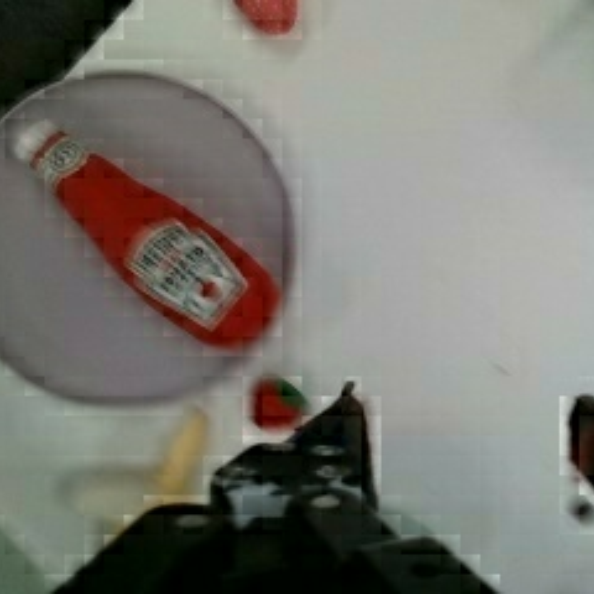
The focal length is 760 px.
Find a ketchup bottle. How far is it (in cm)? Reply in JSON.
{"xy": [147, 253], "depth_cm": 46.9}
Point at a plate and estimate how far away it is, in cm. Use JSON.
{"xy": [21, 308], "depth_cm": 50.1}
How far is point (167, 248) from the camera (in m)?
0.469
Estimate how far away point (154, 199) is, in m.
0.482
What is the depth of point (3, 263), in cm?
50.0
